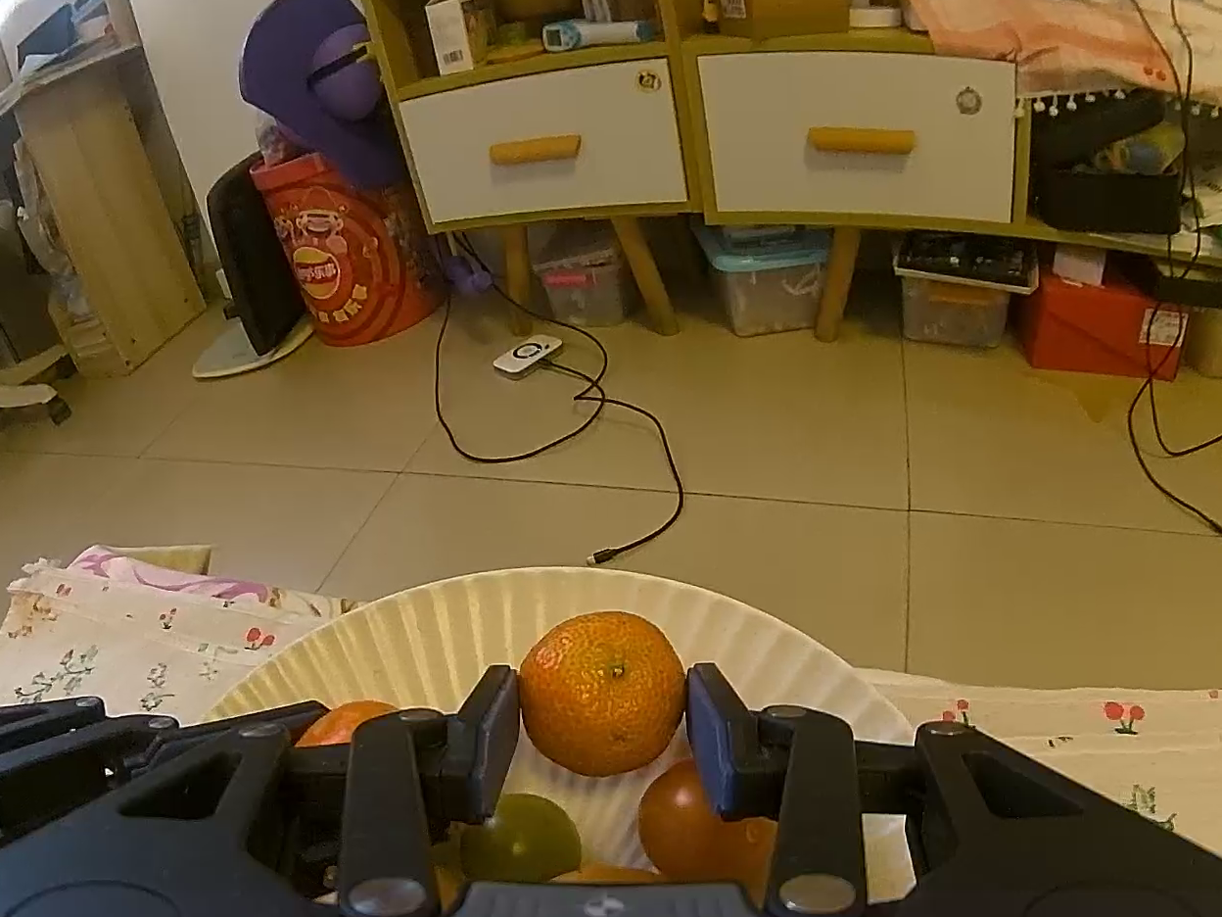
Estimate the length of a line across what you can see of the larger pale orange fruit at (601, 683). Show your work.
Real span ≈ 3.2 cm
Endpoints: (593, 614), (613, 774)
Span in pixels = √((613 - 593)² + (774 - 614)²) = 161 px
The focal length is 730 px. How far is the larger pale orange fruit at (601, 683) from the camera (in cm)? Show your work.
Depth = focal length · real span / span in pixels = 730 · 3.2 / 161 = 14.5 cm
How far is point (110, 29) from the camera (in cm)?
106.4
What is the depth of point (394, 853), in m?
0.063
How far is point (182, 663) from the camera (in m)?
0.253
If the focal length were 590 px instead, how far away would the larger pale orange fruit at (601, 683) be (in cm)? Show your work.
Depth = focal length · real span / span in pixels = 590 · 3.2 / 161 = 11.7 cm
